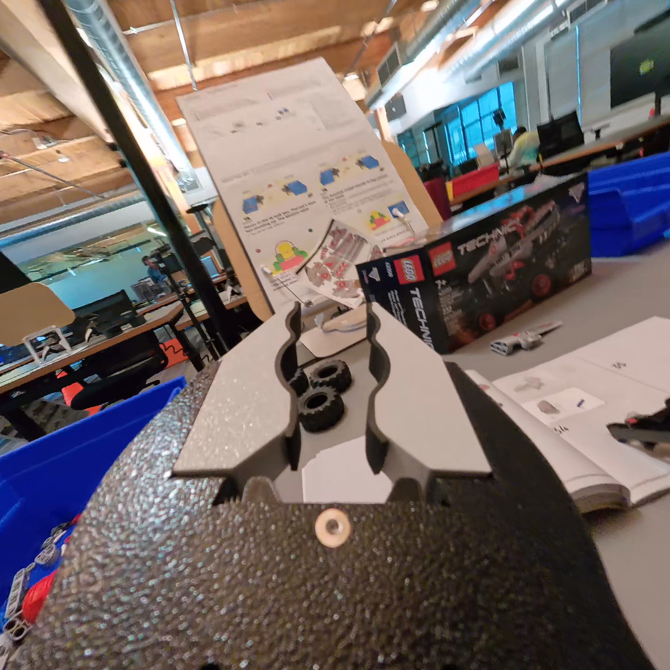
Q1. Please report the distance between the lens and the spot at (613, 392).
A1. 8.8 inches

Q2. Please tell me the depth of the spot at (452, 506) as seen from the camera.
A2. 2.3 inches

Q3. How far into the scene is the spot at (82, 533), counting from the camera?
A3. 2.1 inches

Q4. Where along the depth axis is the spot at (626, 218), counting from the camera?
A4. 15.3 inches

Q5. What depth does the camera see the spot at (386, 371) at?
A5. 3.7 inches

